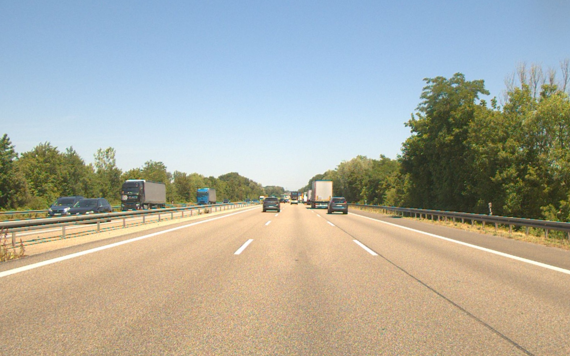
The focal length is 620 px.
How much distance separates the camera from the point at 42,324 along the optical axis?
7437 millimetres

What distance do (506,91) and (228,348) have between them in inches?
1653

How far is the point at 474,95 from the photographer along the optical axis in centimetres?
4920

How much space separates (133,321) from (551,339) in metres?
4.88

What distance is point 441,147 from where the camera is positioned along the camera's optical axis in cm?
4938

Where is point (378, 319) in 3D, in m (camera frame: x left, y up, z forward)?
(-1.17, -1.70, 7.67)

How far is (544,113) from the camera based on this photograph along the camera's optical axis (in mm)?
38058

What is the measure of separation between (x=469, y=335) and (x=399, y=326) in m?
0.86

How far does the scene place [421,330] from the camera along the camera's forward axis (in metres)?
7.15

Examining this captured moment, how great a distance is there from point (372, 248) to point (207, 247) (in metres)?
5.00

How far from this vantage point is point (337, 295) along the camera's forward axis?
9.72m

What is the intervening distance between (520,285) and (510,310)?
8.64 feet

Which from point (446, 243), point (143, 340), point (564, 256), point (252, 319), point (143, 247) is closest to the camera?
point (143, 340)

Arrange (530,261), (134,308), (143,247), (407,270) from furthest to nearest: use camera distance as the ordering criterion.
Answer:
(143,247) > (530,261) > (407,270) > (134,308)

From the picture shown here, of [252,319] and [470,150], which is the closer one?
[252,319]

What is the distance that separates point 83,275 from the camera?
1187cm

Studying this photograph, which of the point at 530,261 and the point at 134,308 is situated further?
the point at 530,261

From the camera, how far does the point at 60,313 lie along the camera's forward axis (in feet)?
26.7

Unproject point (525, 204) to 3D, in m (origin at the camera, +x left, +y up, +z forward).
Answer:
(-15.59, -1.63, 39.27)

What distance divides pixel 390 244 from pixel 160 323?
1377 cm

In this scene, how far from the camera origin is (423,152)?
5606 centimetres

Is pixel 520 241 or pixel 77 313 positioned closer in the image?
pixel 77 313

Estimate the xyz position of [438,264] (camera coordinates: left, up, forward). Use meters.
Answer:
(-3.61, -1.94, 14.36)
